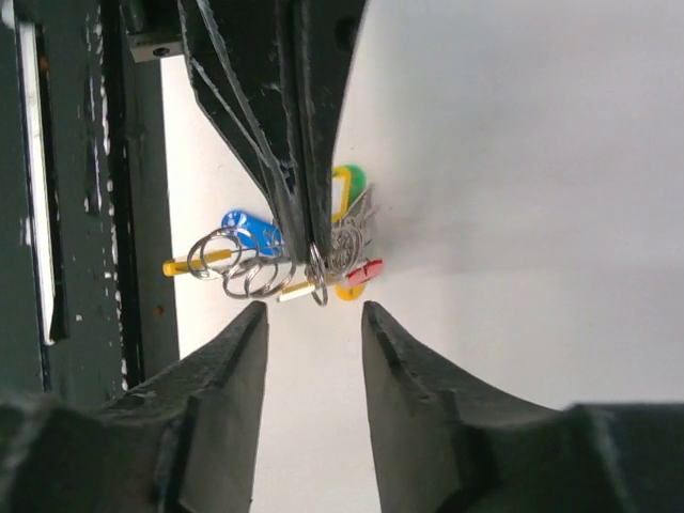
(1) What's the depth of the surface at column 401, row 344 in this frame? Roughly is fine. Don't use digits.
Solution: one hundred four millimetres
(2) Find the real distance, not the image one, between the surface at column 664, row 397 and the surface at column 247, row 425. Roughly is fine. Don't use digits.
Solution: three hundred sixty-six millimetres
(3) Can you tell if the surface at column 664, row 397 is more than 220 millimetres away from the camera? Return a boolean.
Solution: true
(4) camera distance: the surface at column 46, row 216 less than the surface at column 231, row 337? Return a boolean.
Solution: false
